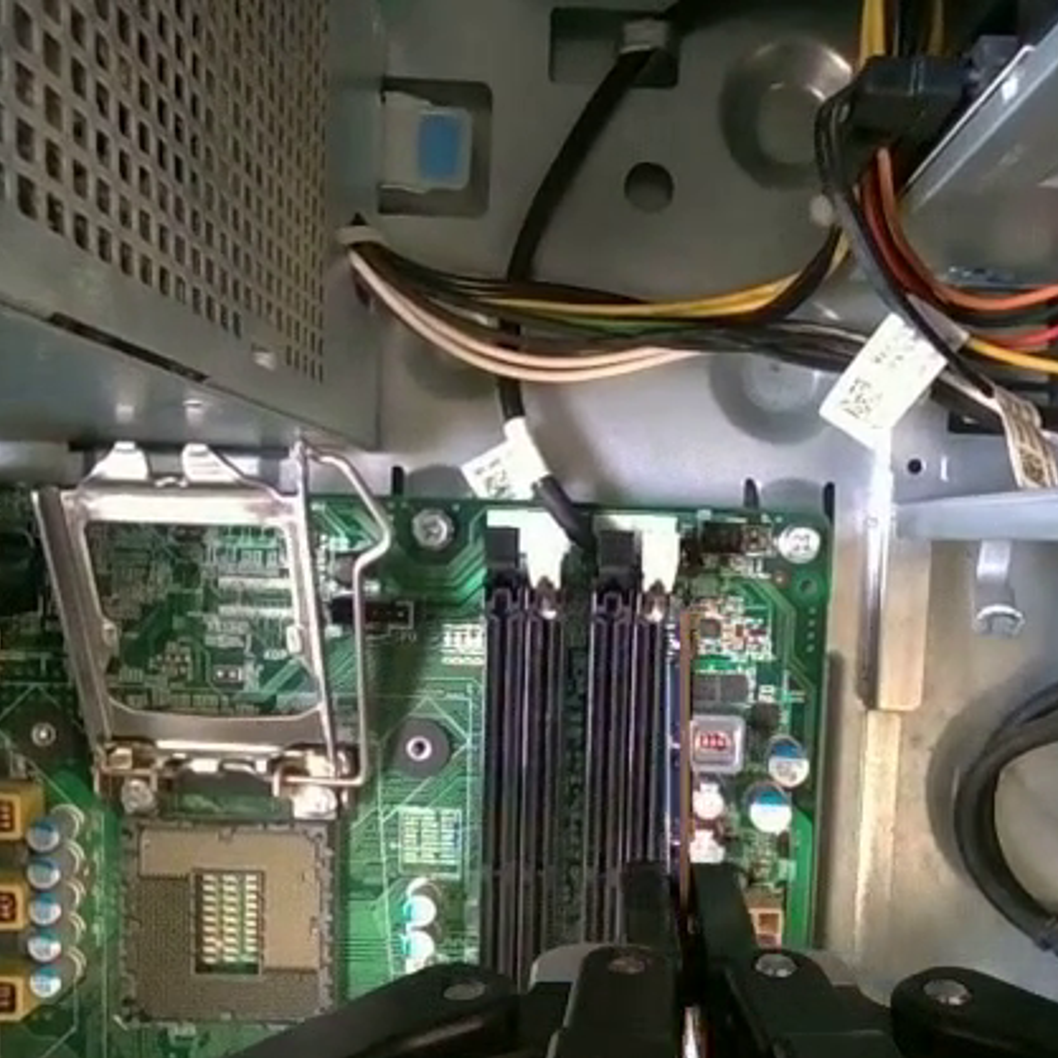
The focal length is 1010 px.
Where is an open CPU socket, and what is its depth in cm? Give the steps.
Location: (232, 917)
Endpoints: (125, 923), (328, 923)
Apparent span = 328 − 125 = 203 px
Real span ≈ 4.1 cm
Depth = focal length × real span / apparent span = 1010 × 4.1 / 203 = 20.4 cm
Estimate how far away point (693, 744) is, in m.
0.195
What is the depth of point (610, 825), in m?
0.196
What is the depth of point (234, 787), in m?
0.199
